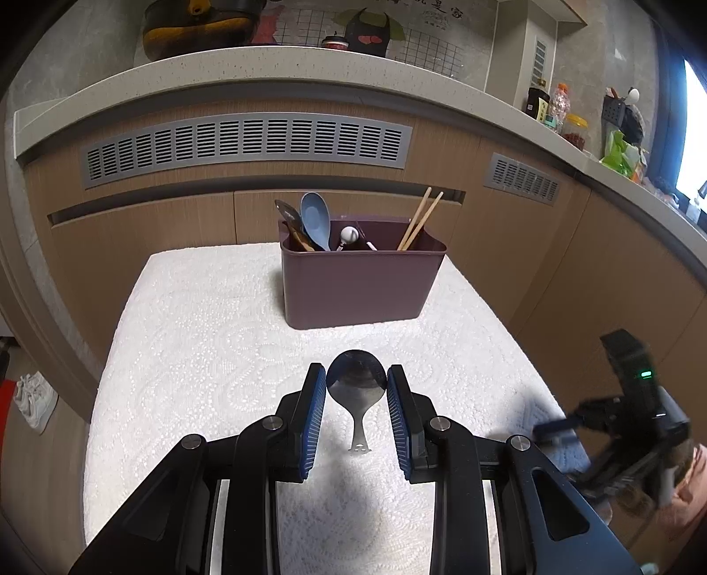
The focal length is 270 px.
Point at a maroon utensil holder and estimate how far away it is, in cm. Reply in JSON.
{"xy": [349, 286], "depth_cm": 29.1}
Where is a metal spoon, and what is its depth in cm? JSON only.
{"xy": [357, 382], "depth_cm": 13.4}
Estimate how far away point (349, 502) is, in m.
0.175
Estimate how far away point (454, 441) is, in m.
0.066
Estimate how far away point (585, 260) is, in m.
0.557
